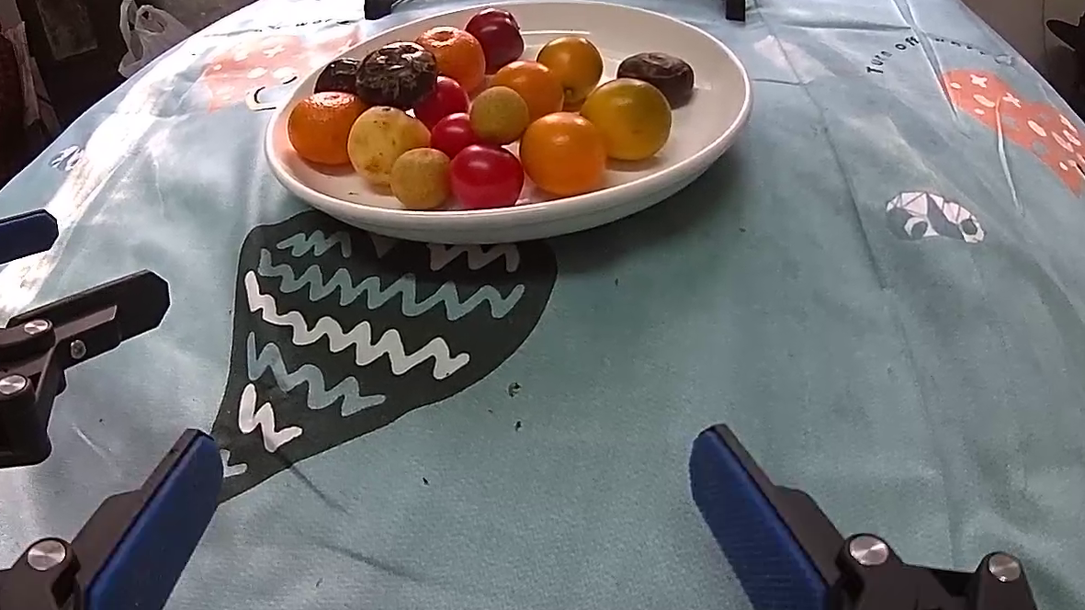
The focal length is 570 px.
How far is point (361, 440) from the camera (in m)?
0.179
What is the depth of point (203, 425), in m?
0.191
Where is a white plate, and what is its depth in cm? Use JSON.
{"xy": [695, 127], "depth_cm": 26.3}
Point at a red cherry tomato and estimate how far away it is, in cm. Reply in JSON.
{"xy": [485, 172], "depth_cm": 22.4}
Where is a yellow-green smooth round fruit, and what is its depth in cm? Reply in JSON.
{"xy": [383, 135], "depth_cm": 24.9}
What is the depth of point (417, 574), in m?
0.141
